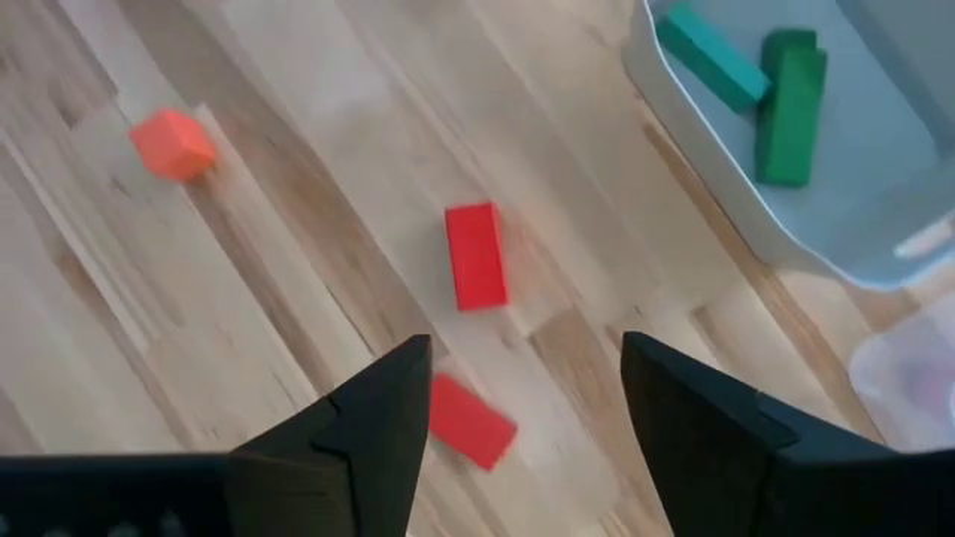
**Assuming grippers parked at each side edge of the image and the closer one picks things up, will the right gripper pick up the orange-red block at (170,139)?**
No.

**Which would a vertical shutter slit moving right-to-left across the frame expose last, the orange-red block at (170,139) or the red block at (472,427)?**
The orange-red block.

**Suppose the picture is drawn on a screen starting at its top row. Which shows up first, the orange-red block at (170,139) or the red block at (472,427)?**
The orange-red block.

